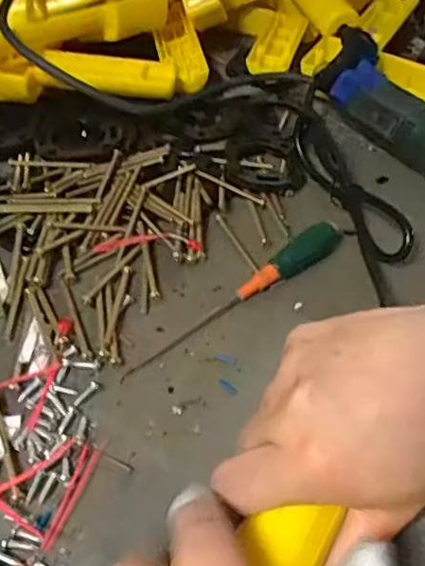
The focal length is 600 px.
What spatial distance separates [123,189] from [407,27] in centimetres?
33.7

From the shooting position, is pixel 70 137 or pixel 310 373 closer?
pixel 310 373

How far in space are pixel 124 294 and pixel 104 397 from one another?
0.210 feet

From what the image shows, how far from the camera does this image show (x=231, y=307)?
328 millimetres

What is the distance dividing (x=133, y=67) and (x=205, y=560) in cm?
35.7

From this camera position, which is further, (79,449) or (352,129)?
(352,129)

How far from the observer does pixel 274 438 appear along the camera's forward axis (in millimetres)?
211

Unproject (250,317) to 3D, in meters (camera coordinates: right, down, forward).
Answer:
(0.021, 0.019, 0.325)

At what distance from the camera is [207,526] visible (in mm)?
186

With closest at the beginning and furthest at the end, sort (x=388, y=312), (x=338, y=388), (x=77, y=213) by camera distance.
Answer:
1. (x=338, y=388)
2. (x=388, y=312)
3. (x=77, y=213)

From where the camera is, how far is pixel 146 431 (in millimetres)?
279

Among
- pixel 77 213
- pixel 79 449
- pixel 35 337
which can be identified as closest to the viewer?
pixel 79 449

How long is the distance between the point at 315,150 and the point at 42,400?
249 millimetres

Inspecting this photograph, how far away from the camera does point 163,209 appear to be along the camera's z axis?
369mm

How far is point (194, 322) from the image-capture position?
0.323m

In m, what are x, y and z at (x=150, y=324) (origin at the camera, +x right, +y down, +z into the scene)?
(-0.033, 0.022, 0.325)

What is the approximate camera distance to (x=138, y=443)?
274 mm

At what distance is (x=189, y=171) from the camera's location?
1.271ft

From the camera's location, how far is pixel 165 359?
30.8 centimetres

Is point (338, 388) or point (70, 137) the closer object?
point (338, 388)

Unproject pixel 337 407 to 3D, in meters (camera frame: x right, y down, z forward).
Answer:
(0.043, 0.043, 0.204)

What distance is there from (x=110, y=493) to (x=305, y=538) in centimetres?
9.2

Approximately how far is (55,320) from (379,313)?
170 mm
